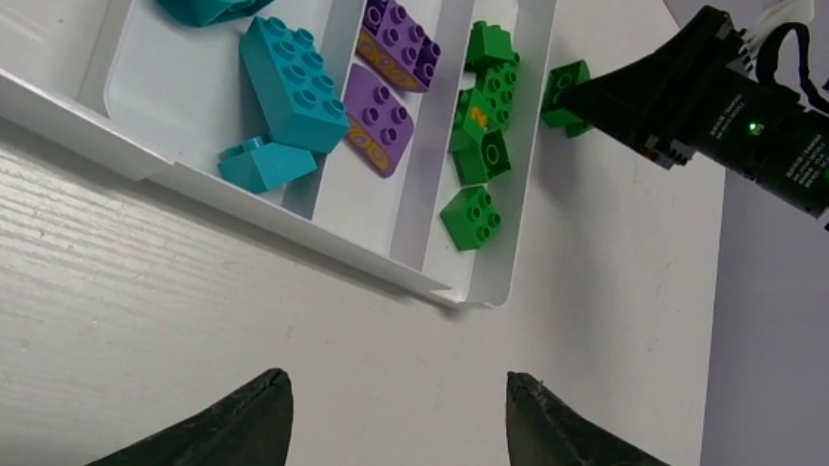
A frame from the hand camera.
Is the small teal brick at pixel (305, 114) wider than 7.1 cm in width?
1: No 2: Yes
1

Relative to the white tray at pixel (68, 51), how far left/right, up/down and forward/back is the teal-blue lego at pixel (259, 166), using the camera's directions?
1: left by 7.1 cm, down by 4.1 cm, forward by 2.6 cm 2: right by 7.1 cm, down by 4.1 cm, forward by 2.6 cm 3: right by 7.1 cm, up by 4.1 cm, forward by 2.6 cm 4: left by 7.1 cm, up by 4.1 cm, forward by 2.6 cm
2

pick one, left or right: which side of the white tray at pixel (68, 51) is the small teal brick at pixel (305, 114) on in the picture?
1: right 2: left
1

